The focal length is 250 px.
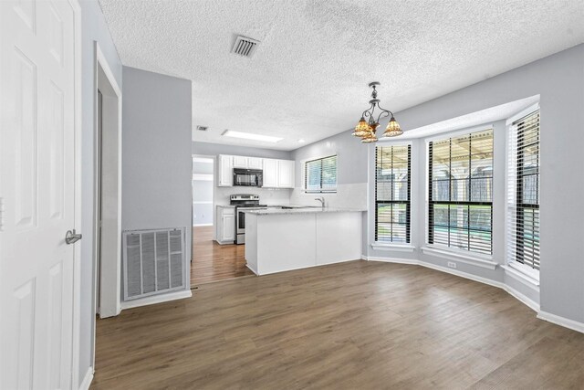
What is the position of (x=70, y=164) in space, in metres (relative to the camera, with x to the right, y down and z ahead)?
(-1.14, -0.15, 1.26)

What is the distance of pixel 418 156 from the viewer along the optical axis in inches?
169

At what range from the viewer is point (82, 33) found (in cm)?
144

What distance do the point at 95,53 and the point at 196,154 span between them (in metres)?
4.46

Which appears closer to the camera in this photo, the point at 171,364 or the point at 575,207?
the point at 171,364

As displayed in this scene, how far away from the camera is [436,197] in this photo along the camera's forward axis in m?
4.10

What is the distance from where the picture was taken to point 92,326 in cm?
166

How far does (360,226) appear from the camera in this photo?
4668mm

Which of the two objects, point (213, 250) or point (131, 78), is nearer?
point (131, 78)

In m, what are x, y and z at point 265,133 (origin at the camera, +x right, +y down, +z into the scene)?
(-0.59, -1.34, 5.38)

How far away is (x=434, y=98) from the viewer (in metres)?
3.46

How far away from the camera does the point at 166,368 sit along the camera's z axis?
5.60 ft

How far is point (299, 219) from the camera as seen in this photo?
160 inches

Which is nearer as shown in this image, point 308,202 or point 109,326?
point 109,326

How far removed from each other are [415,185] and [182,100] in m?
3.85

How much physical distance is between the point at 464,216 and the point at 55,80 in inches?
182

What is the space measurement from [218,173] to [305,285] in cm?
389

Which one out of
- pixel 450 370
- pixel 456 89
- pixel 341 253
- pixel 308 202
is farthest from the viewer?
pixel 308 202

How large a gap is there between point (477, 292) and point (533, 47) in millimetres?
2691

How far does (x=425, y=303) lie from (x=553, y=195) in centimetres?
163

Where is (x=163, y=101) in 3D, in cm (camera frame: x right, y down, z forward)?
(-147, -106, 281)

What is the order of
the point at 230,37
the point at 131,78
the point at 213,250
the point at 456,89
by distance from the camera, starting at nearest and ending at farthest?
the point at 230,37, the point at 131,78, the point at 456,89, the point at 213,250

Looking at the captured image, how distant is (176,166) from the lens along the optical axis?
2854 mm
